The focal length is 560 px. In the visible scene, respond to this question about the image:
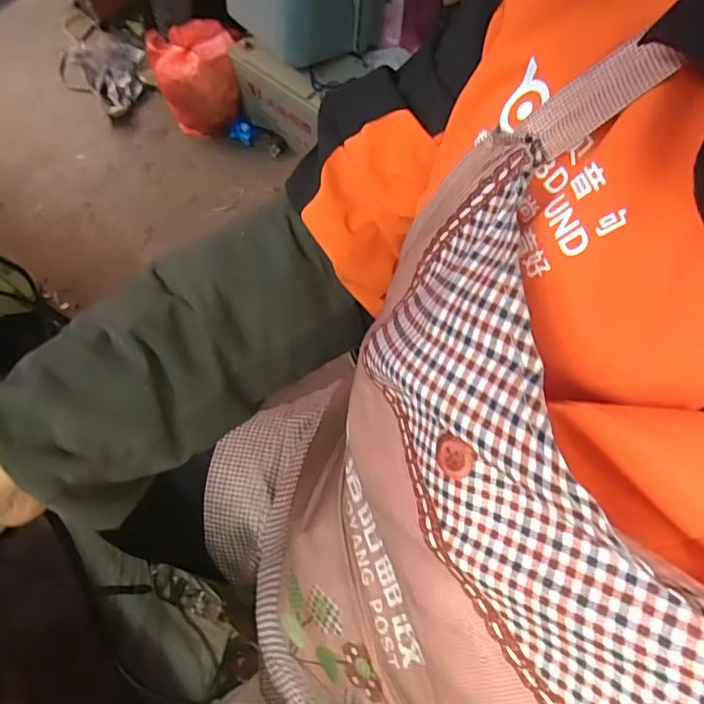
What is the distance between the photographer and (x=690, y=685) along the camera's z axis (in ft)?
0.489

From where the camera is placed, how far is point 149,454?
30.4cm

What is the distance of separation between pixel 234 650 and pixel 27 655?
386 mm

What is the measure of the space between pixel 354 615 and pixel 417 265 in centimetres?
19.8

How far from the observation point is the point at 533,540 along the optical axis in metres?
0.182

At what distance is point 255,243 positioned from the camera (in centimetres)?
32.7

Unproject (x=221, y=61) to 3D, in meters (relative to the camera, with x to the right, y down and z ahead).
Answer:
(-0.335, -0.745, 1.449)

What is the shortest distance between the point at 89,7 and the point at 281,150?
88.1 centimetres

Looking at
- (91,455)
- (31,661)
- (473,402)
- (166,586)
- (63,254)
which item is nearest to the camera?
(473,402)

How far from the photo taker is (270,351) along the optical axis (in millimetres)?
338

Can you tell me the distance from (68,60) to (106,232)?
689 millimetres

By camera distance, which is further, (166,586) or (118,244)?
(118,244)

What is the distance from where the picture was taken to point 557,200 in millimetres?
182

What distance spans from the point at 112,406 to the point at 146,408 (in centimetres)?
1.7

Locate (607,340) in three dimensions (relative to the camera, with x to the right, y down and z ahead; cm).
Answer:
(7.5, -0.3, 16.9)

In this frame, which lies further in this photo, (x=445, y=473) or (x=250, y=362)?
(x=250, y=362)

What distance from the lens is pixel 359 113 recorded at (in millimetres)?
303

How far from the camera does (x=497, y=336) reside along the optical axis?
0.169 m

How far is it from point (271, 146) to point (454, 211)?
1.459 metres

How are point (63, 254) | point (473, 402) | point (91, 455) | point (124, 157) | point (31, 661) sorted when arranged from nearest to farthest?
1. point (473, 402)
2. point (91, 455)
3. point (31, 661)
4. point (63, 254)
5. point (124, 157)

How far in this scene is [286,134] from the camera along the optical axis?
154.1 cm

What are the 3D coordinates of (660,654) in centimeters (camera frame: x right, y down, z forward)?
(8.3, 8.2, 15.2)

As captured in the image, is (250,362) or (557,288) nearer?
(557,288)
